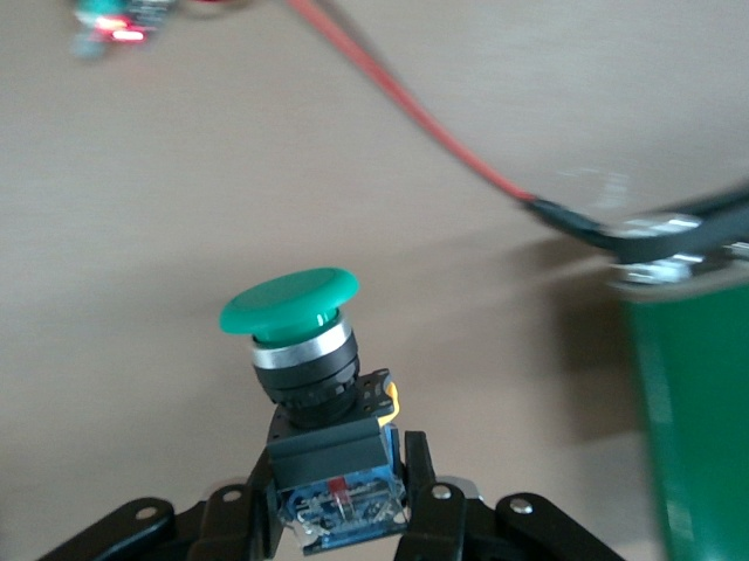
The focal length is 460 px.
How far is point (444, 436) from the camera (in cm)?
24.6
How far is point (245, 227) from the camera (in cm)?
21.9
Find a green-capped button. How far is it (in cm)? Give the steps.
Position in the image: (287, 310)
Endpoints: (222, 328), (356, 290)
Size in pixels = √((356 - 222)² + (328 - 290)²) = 139 px
Physical size ≈ 3.7 cm
Depth = focal length × physical size / size in pixels = 460 × 3.7 / 139 = 12.2 cm
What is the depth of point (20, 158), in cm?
20.9
